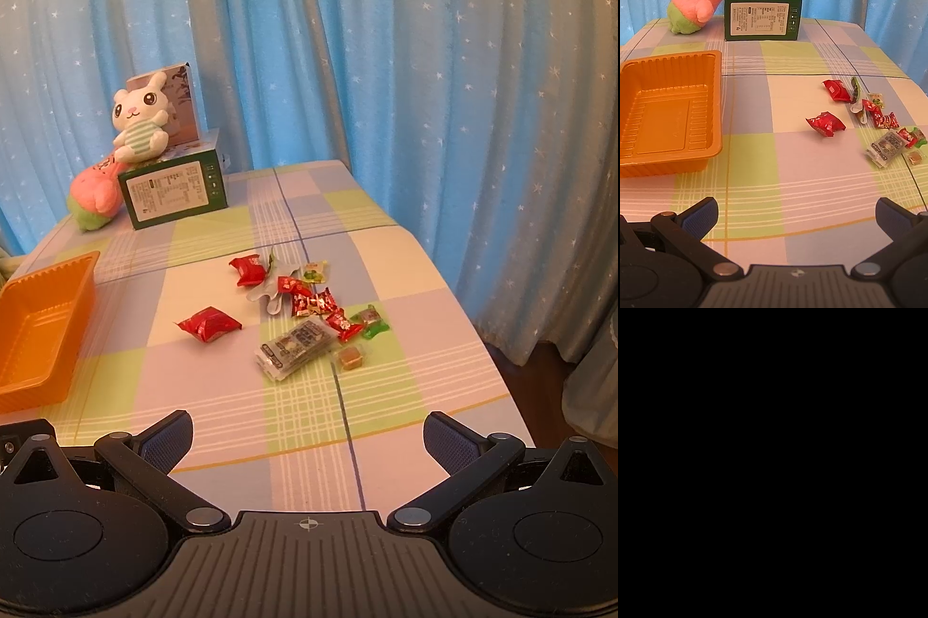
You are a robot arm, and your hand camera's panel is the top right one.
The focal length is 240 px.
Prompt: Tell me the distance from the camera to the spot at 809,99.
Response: 0.462 m

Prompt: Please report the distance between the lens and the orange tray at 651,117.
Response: 0.400 m

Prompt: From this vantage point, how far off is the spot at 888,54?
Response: 0.921 m

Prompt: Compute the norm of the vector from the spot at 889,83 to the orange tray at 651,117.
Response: 0.534 m

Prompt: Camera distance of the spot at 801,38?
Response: 0.643 m

